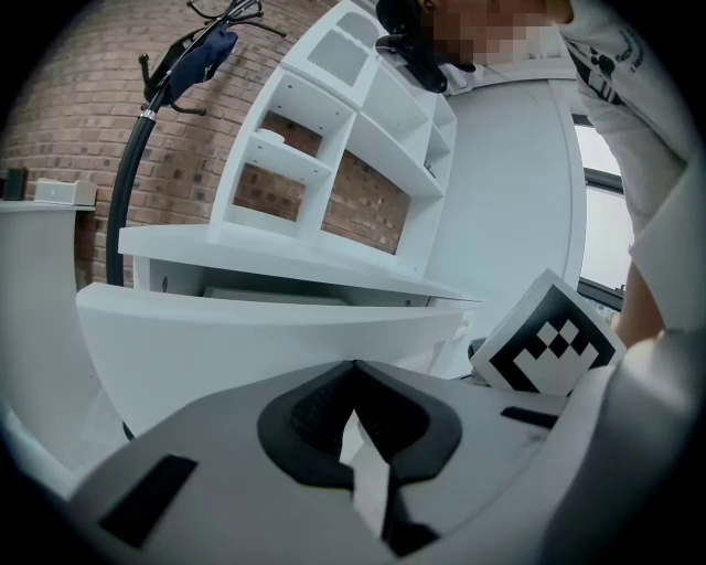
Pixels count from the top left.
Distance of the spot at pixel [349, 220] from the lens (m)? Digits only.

0.920

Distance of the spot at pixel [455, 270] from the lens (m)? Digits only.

1.097

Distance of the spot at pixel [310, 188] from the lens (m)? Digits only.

0.599

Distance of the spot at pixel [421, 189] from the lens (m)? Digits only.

0.905

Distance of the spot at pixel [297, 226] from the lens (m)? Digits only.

0.651

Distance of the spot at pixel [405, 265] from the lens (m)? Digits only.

1.076

